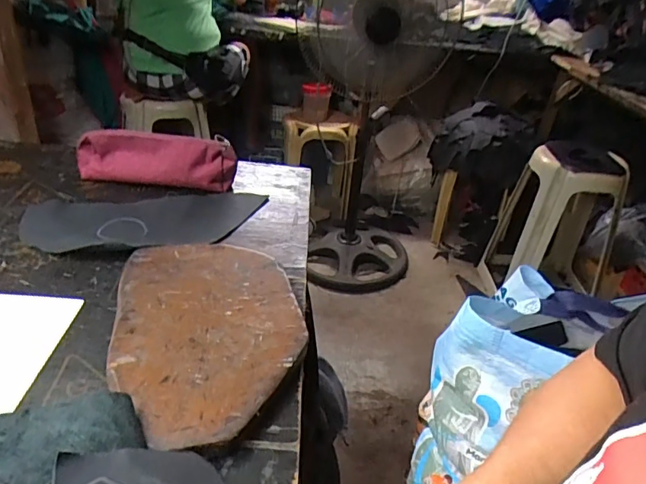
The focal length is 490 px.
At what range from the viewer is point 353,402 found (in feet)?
4.325

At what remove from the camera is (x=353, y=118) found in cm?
231.4

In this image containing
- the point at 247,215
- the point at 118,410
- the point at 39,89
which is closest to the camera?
the point at 118,410

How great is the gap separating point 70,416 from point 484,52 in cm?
174.2

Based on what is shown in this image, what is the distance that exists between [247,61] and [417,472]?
187.7 centimetres

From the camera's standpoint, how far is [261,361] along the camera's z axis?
430 millimetres

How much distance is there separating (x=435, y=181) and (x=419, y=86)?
2.064 feet

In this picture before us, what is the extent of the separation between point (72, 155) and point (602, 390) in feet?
2.584

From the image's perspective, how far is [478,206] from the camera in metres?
1.953

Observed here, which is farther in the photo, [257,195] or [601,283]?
[601,283]

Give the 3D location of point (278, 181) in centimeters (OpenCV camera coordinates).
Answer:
(-7.3, -9.9, 80.0)

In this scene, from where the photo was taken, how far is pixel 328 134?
6.178 ft

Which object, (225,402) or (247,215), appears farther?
(247,215)

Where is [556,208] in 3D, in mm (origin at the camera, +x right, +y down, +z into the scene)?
(685, -97, 1434)

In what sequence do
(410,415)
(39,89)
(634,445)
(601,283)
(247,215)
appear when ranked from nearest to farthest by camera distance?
(634,445), (247,215), (410,415), (601,283), (39,89)

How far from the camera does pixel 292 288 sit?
1.779ft

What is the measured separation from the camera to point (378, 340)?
1535 millimetres

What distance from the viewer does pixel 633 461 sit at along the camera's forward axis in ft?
0.686

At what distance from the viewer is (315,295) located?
67.94 inches

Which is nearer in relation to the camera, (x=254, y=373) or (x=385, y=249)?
(x=254, y=373)

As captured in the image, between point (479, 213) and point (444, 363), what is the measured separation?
1.552 meters

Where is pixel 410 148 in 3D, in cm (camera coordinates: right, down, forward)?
(36.2, -38.7, 201.2)

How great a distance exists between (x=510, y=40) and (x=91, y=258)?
156.3cm
